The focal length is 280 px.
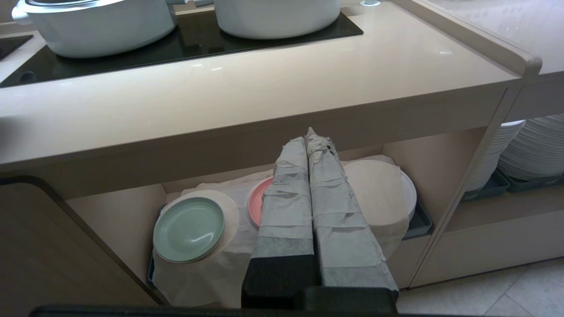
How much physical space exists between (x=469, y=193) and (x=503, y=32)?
45.0cm

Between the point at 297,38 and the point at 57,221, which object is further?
the point at 297,38

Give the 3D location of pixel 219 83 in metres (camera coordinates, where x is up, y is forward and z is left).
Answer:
(0.136, 0.506, 0.116)

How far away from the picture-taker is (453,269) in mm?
979

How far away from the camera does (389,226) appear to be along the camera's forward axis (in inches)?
29.02

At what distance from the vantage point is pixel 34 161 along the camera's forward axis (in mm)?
393

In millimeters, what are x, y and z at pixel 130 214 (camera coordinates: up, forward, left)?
(-135, 687, 377)

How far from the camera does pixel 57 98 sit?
52.1cm

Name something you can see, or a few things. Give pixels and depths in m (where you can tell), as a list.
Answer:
- pink plate (257, 202)
- mint-green plate (188, 229): 0.756 m

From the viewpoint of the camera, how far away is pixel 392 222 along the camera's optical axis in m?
0.738

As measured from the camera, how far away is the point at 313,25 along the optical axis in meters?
0.623

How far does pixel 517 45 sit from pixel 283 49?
41.1cm

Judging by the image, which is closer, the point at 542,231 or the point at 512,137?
the point at 512,137

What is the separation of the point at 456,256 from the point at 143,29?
110.1cm

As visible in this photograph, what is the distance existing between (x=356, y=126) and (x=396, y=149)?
20.52 inches

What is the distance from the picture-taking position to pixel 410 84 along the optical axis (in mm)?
454

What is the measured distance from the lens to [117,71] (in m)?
0.583

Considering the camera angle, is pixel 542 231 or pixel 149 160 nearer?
pixel 149 160
